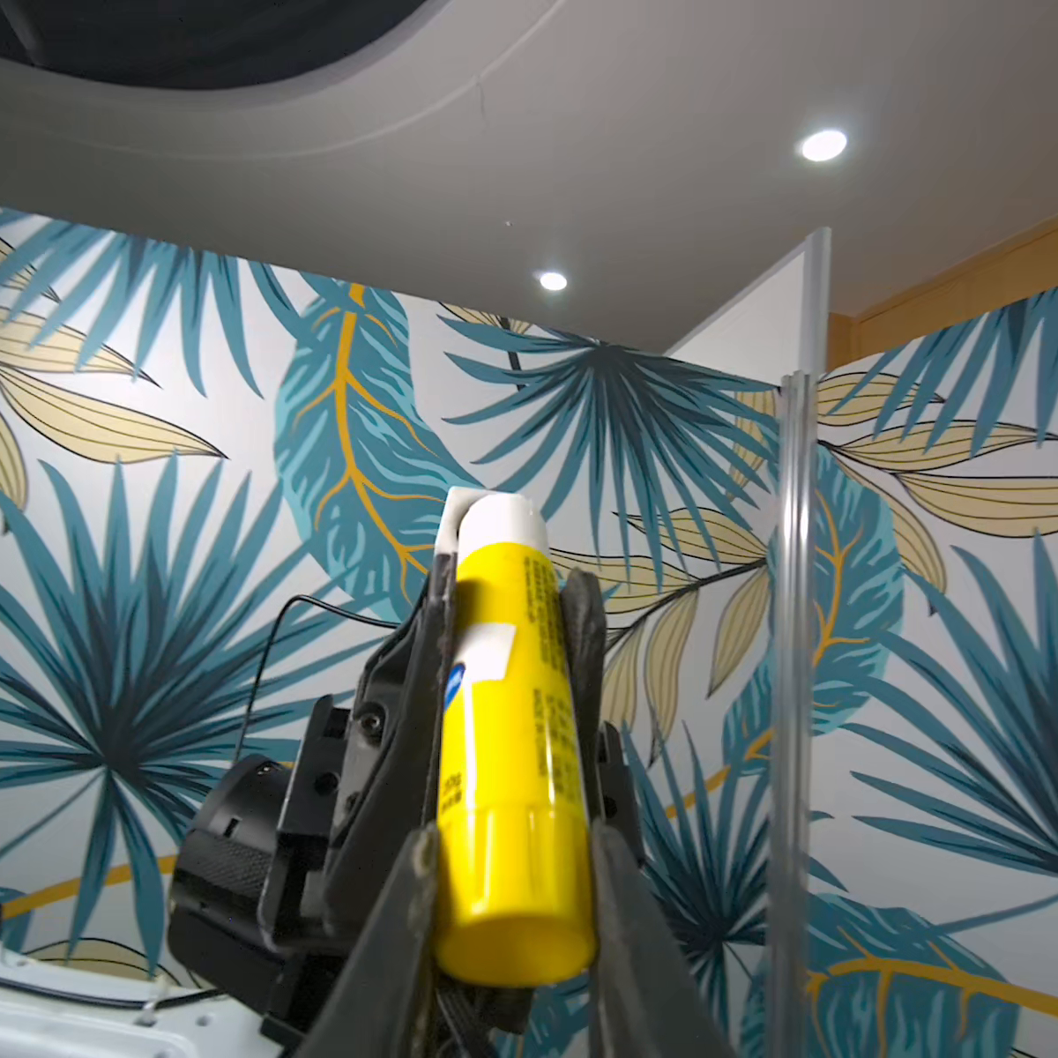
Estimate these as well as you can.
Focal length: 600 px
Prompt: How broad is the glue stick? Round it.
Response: approx. 2 cm

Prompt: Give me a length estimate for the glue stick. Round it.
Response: approx. 9 cm

